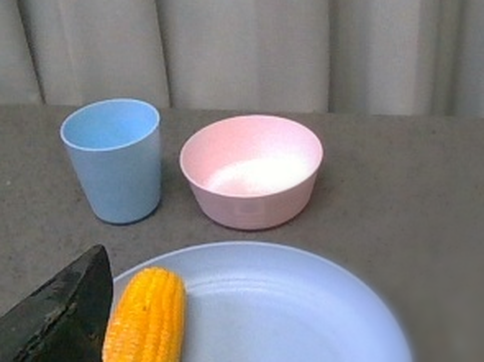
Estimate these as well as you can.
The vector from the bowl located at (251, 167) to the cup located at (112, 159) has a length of 14.0 cm.
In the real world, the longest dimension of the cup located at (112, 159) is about 10.4 cm.
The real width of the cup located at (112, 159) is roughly 6.7 cm.
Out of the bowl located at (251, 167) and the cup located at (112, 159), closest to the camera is the cup.
